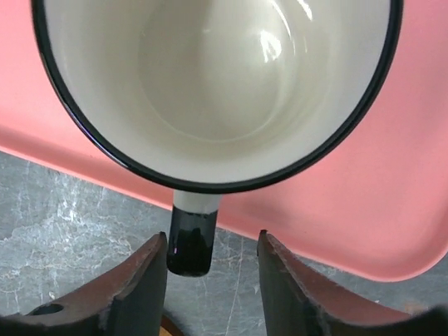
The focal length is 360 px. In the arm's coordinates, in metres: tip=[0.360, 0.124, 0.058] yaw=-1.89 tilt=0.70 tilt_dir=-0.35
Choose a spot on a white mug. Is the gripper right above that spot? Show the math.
White mug: pixel (217, 91)
Where the gripper would land: (213, 241)
Error right in the picture ~ 0.002 m
Error up in the picture ~ 0.063 m
Picture right, in the arm's axes = (cos(yaw), sin(yaw)) = (cos(-1.89), sin(-1.89)) = (-0.314, -0.949)
Picture up, in the arm's axes = (-sin(yaw), cos(yaw)) = (0.949, -0.314)
Move = error right * picture right + error up * picture up = 0.002 * (-0.314, -0.949) + 0.063 * (0.949, -0.314) = (0.059, -0.022) m
Target = tip + move = (0.360, 0.124) + (0.059, -0.022) = (0.419, 0.102) m
Distance to move = sqrt(0.059**2 + (-0.022)**2) = 0.063 m
Lined up (within 0.02 m)? 0.063 >= 0.02, so no
